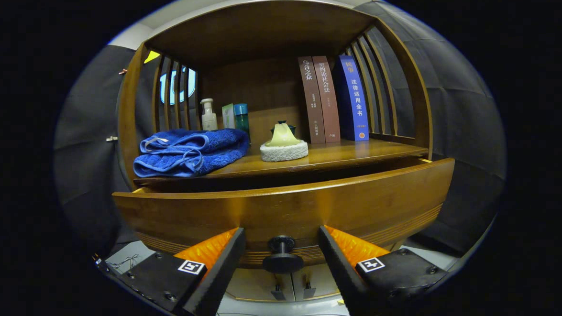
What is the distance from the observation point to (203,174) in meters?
0.185

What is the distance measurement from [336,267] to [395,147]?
0.838 ft

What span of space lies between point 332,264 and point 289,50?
0.608m

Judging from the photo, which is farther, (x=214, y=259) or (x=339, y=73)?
(x=339, y=73)

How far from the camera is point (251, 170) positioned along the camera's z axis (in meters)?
0.186

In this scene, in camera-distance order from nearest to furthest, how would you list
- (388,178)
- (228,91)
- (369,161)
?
(388,178) → (369,161) → (228,91)

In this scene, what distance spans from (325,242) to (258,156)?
0.205 metres

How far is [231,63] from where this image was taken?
457 millimetres

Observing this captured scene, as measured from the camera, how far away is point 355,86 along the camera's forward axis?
31.6 centimetres

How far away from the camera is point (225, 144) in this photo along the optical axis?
0.245 meters

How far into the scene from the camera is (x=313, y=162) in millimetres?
192

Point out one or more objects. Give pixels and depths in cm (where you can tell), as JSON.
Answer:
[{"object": "round knob", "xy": [281, 256]}, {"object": "blue towel", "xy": [189, 151], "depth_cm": 17.3}, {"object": "table", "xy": [345, 154]}]

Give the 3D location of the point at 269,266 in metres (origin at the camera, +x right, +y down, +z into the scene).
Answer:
(-0.009, 0.100, 0.097)

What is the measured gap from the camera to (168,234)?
13.2 cm

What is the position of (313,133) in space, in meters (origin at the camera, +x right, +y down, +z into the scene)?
(0.077, -0.067, 0.365)

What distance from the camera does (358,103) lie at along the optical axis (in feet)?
1.065

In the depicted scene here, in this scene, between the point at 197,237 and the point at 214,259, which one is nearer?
the point at 214,259

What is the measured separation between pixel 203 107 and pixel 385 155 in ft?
1.484
